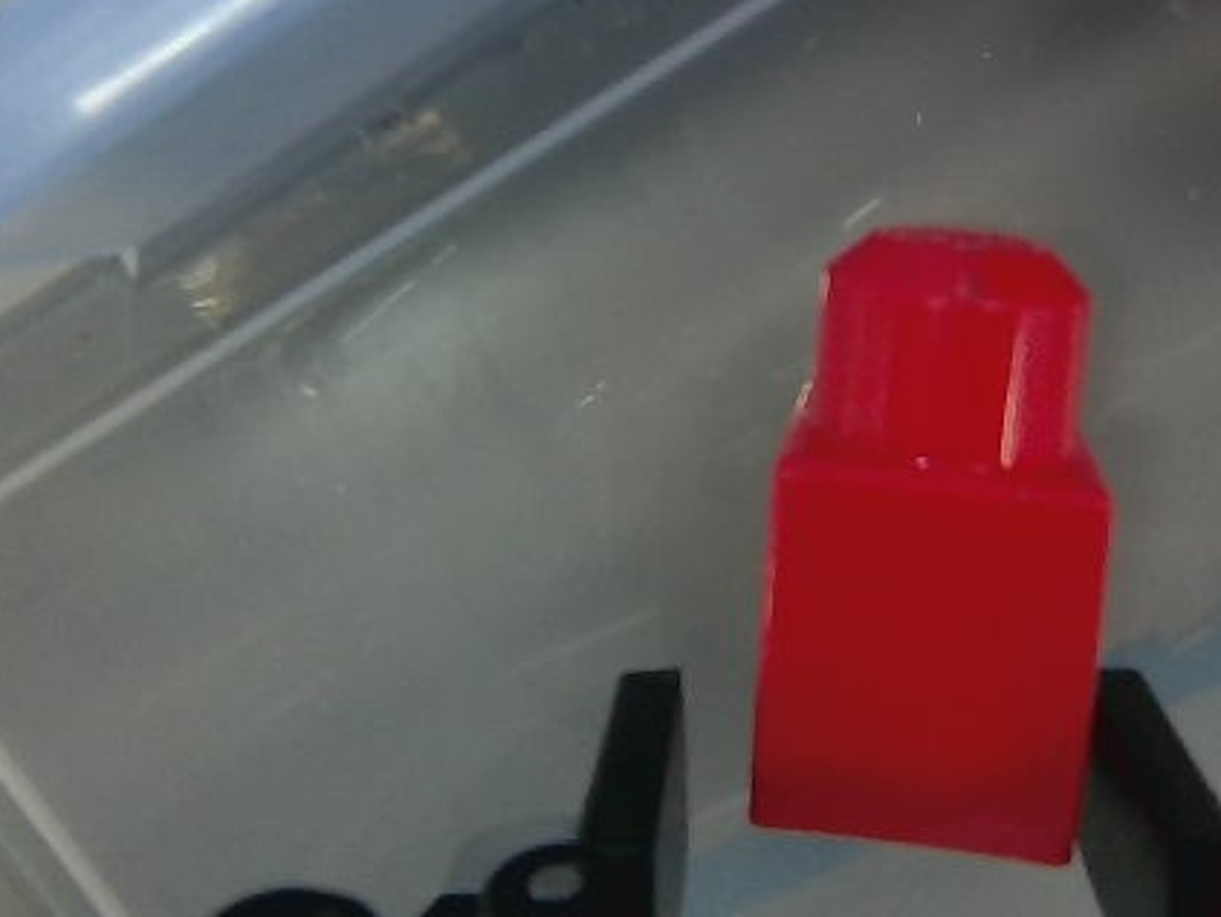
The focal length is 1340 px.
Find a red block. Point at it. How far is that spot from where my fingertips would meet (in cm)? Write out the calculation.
Where the fingertips would meet: at (878, 755), depth ≈ 16.0 cm
Red block: at (930, 646), depth ≈ 12.1 cm
Ahead = object depth - fingertip depth = 12.1 - 16.0 = -3.9 cm
Right of the fingertips ≈ 0.2 cm
Down from the fingertips ≈ -2.4 cm
Straight-line distance = sqrt(ahead^2 + right^2 + down^2) = sqrt((-3.9)^2 + 0.2^2 + (-2.4)^2) = 4.6 cm
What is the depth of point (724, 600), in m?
0.164
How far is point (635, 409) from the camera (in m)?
0.161
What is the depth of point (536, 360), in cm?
16.1
